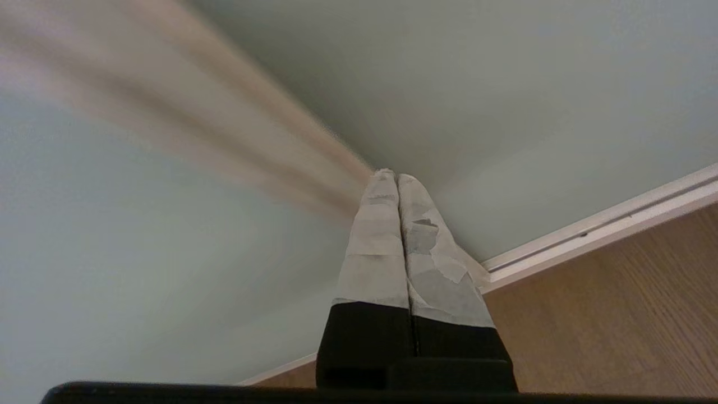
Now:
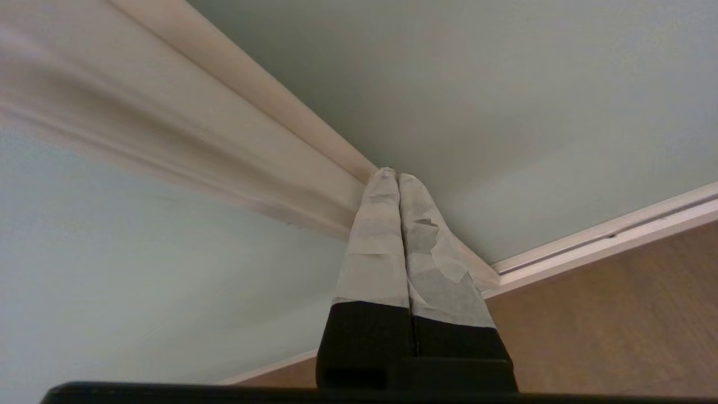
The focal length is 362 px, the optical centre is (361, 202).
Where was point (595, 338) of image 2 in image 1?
[573, 333]
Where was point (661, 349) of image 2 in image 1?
[634, 342]
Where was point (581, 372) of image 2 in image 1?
[561, 367]
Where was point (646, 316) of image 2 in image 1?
[620, 310]
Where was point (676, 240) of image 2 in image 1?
[644, 236]
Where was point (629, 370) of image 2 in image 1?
[605, 363]
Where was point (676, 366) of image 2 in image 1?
[649, 356]
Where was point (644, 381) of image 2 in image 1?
[620, 373]
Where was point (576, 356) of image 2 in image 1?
[556, 352]
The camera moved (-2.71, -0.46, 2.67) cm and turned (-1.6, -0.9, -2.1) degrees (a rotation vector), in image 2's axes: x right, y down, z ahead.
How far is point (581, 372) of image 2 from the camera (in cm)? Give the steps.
In image 1: (561, 367)
Lens distortion: small
Without the rotation = (561, 367) rotated by (1.6, 0.9, 2.1) degrees = (560, 364)
Parallax in x = 560 - 581 = -21 px
Pixels from centre = 560 - 361 = 199 px
Depth = (focal length * move right - pixels from centre * move ahead) / parallax = (362 * (-2.71) - 199 * 2.67) / (-21) = (-981.02 - 531.33) / (-21) = -1512.35 / (-21) = 72.0 cm
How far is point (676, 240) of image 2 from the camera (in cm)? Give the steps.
In image 1: (644, 236)
Lens distortion: small
Without the rotation = (644, 236) rotated by (1.6, 0.9, 2.1) degrees = (651, 237)
Parallax in x = 651 - 676 = -25 px
Pixels from centre = 651 - 361 = 290 px
Depth = (focal length * move right - pixels from centre * move ahead) / parallax = (362 * (-2.71) - 290 * 2.67) / (-25) = (-981.02 - 774.3) / (-25) = -1755.32 / (-25) = 70.2 cm
